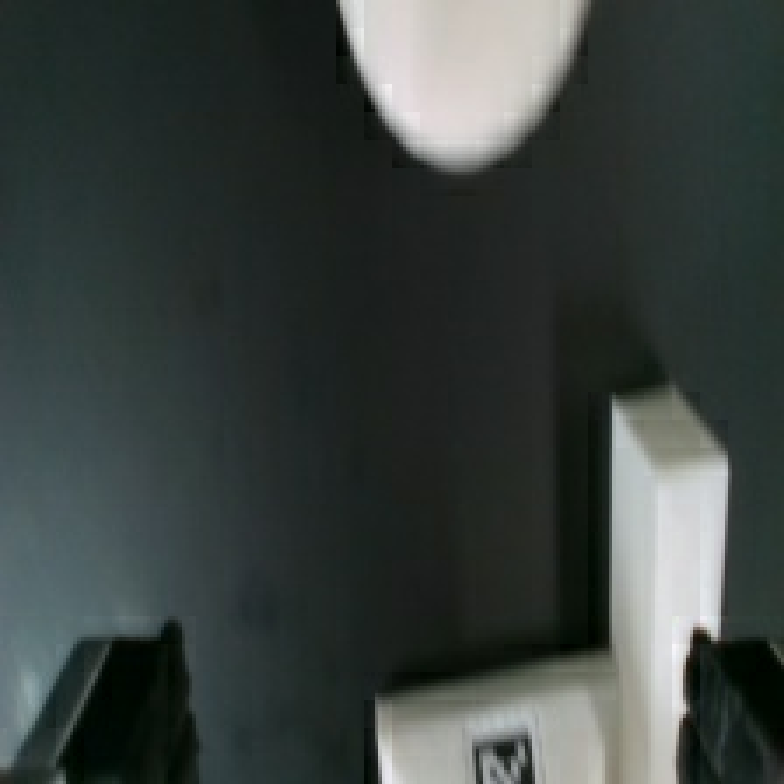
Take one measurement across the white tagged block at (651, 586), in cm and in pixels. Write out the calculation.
Real size ≈ 3.2 cm
Edge pixels: (614, 586), (719, 586)
Apparent size = 719 - 614 = 105 px
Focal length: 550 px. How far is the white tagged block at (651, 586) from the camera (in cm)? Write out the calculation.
Depth = focal length · real size / apparent size = 550 · 3.2 / 105 = 16.8 cm
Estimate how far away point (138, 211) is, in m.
0.162
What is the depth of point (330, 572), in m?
0.190
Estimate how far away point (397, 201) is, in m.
0.166
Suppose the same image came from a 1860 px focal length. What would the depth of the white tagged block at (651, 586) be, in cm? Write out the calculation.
Depth = focal length · real size / apparent size = 1860 · 3.2 / 105 = 56.7 cm
